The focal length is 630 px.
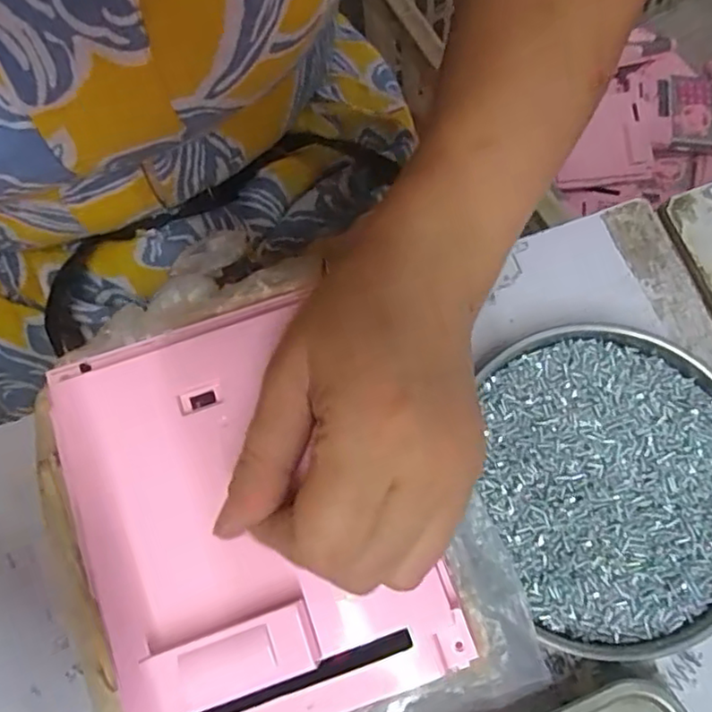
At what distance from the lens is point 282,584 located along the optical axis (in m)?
0.230

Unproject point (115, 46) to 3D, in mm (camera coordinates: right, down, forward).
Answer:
(-76, -99, 205)

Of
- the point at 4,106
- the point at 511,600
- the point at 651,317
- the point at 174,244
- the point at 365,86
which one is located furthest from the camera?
the point at 365,86

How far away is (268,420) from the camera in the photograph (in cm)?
20.6

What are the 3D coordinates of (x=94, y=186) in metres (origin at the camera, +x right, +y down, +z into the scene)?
(-0.125, -0.081, 0.308)

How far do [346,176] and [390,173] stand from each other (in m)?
0.028

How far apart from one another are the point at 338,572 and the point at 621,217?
0.238 m

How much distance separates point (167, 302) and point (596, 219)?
0.721ft

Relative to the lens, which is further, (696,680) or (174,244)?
(174,244)

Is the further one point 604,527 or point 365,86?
point 365,86

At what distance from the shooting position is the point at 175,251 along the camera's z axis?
0.367 m

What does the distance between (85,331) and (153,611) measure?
20.0 centimetres

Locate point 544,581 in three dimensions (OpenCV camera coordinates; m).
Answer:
(0.080, 0.095, 0.263)

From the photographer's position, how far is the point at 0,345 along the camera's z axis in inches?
15.32

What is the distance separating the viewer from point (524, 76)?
0.258 meters

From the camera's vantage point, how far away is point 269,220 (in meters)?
0.387

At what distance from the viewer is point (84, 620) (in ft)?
0.803

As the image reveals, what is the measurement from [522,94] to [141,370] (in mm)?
190

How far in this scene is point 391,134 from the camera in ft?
1.345

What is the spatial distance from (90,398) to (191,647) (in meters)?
0.104

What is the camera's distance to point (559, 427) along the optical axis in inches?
11.14

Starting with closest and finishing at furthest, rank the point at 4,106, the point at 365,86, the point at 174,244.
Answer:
1. the point at 4,106
2. the point at 174,244
3. the point at 365,86

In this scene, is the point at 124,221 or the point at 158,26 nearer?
the point at 158,26
